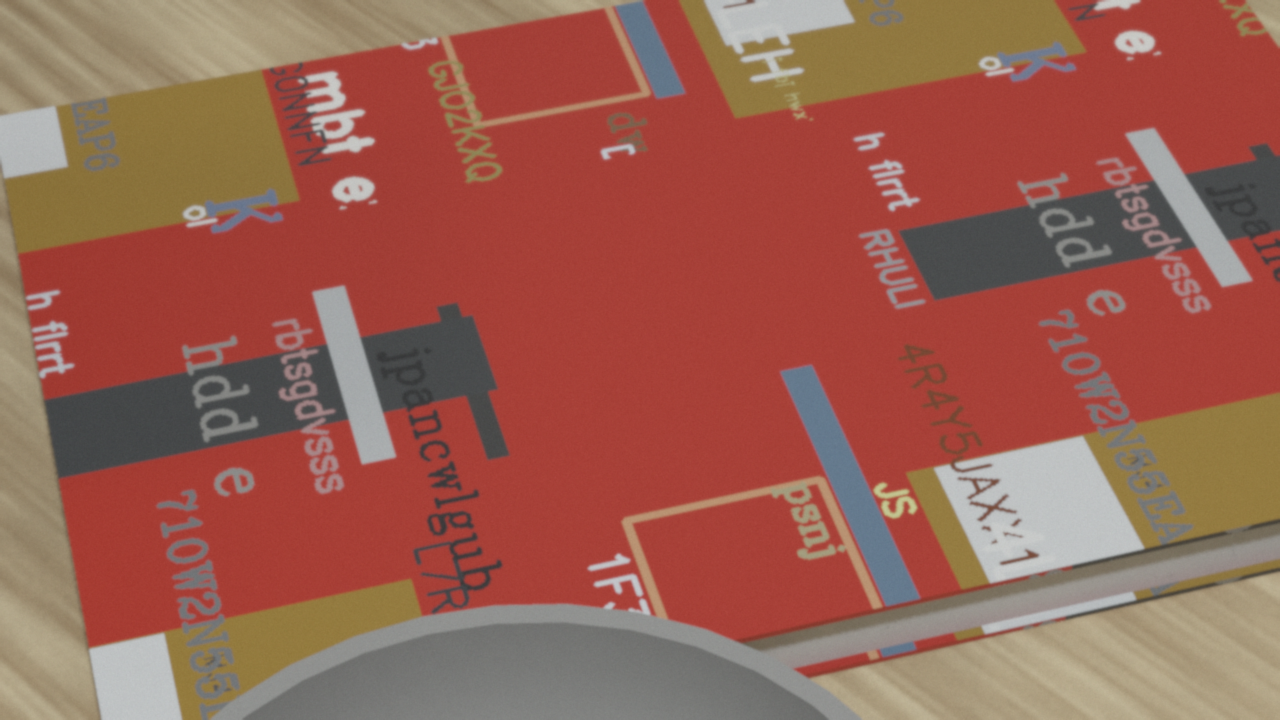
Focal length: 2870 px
Find the distance between the spot at pixel <14, 531> and the camera. I need it in mm. 411 mm.
Please give distance of the spot at pixel <968, 450> from the spot at pixel <14, 531>. I need it in mm. 136 mm.
Depth reading at the spot at pixel <968, 450> (mm)? 404 mm.
How far into the scene is the spot at pixel <98, 449>, counting from the camera (mm)? 407 mm.
